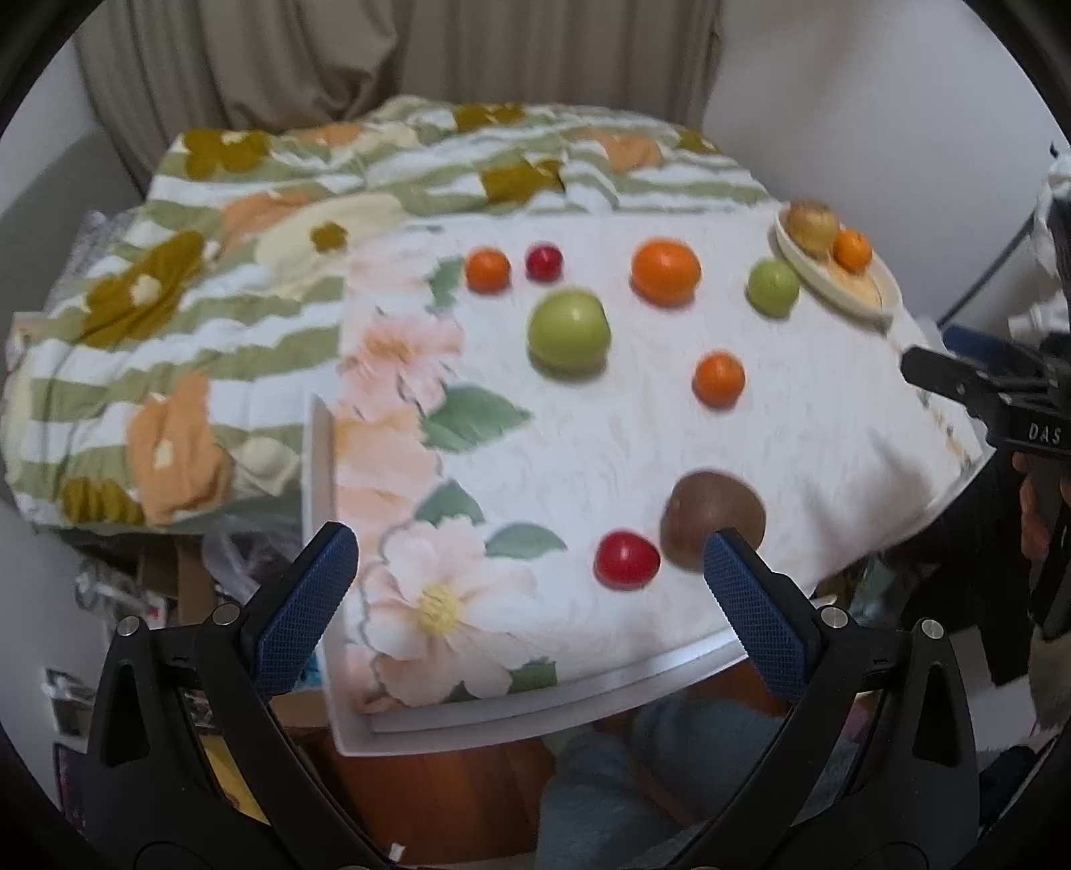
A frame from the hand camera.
Operator: Between the small orange fruit at pixel (667, 270) and the small red tomato at pixel (626, 560), which is tinier in actual size? Format: JSON
Robot: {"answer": "small red tomato"}
Operator: The small orange fruit at pixel (667, 270) is the goal: which vertical direction on screen gets the small red tomato at pixel (626, 560) there? Format: JSON
Robot: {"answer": "up"}
Operator: Please state how far the small orange fruit at pixel (667, 270) has to travel left/right, up/down and forward/back, in directions relative to the camera, to get to the green fruit at pixel (567, 327). [inches] Positive means left and down and forward. Format: JSON
Robot: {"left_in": 3.3, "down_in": 2.3, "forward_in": -2.0}
Operator: Quick check: is the green fruit at pixel (567, 327) too wide for fingers that open to 2.7 inches? Format: JSON
Robot: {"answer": false}
Operator: For the small red tomato at pixel (626, 560) to reach the small orange fruit at pixel (667, 270), which depth direction relative to the camera is needed: farther or closer? Format: JSON
Robot: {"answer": "farther"}
